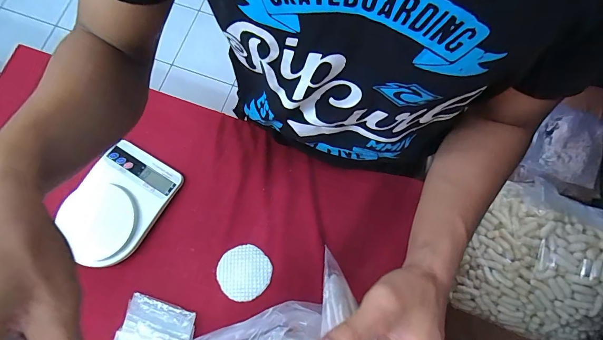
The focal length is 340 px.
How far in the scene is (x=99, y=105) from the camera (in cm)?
27.7

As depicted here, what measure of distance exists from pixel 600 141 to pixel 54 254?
0.95 m

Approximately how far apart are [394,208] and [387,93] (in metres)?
0.26

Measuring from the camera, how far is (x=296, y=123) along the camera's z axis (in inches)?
14.63

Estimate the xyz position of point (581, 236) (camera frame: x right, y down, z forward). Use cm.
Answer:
(43.2, 10.2, 52.5)

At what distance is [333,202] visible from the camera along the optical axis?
1.716 feet

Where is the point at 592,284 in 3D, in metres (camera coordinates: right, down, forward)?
(0.432, 0.170, 0.505)

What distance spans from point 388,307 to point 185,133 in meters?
0.45

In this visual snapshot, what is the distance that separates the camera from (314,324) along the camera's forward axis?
344 mm

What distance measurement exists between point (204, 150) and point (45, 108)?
0.33 meters

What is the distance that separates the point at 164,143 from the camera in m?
0.55

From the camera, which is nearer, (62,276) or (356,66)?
(62,276)

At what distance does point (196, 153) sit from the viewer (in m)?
0.56

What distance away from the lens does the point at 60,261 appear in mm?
173

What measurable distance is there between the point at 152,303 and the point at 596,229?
0.68 meters

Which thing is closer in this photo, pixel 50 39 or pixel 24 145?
pixel 24 145

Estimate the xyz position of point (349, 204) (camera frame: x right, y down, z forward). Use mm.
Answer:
(72, 52, 516)

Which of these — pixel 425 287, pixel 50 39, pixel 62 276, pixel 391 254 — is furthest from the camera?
pixel 50 39

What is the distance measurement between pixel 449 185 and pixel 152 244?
1.411 feet

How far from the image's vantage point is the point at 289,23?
0.805 feet

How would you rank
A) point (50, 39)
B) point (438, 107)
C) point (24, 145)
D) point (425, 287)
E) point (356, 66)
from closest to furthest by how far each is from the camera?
1. point (24, 145)
2. point (425, 287)
3. point (356, 66)
4. point (438, 107)
5. point (50, 39)

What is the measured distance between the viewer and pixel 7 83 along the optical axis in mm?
611

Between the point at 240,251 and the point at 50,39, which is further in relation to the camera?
the point at 50,39
